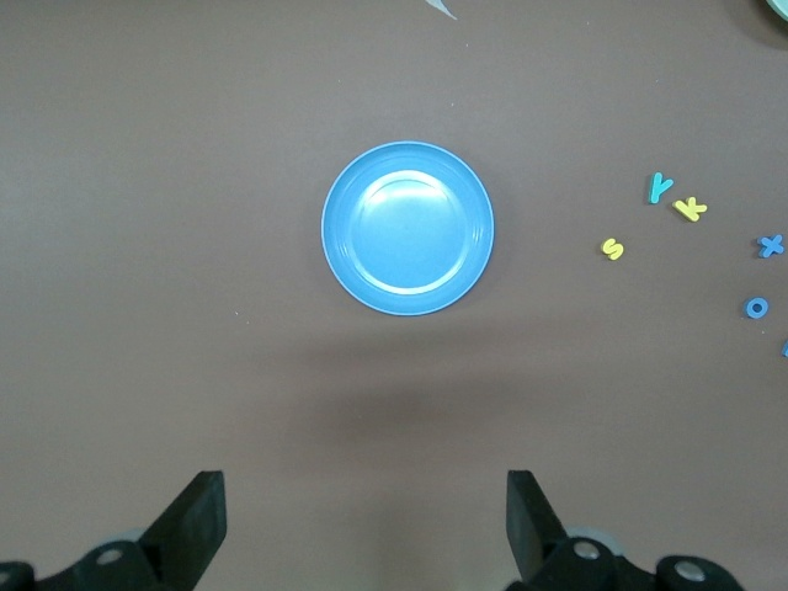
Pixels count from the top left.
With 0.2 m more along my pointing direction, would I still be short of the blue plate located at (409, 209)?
Yes

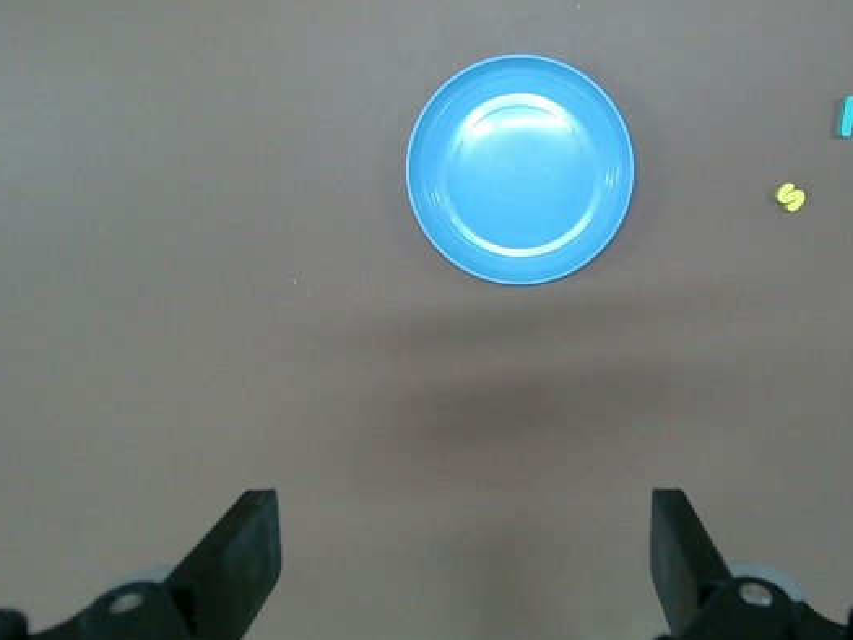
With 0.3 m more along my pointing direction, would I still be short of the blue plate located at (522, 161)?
Yes

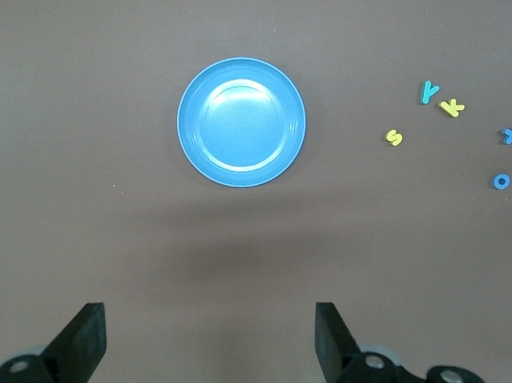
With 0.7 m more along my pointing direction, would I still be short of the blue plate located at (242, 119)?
No

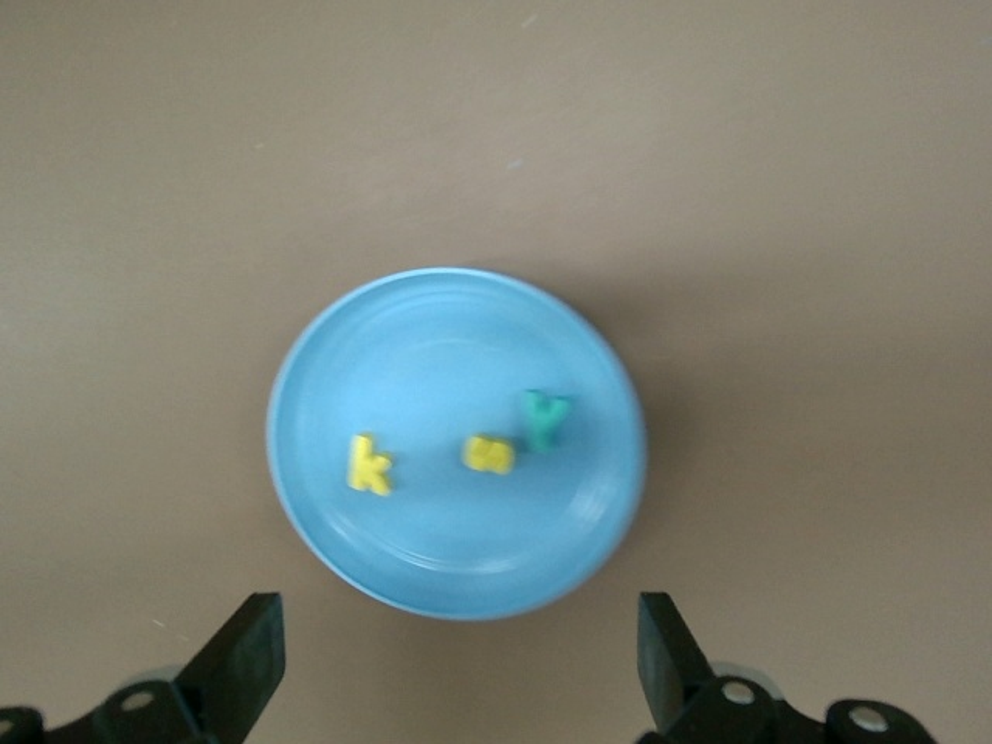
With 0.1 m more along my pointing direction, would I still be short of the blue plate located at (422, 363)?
Yes

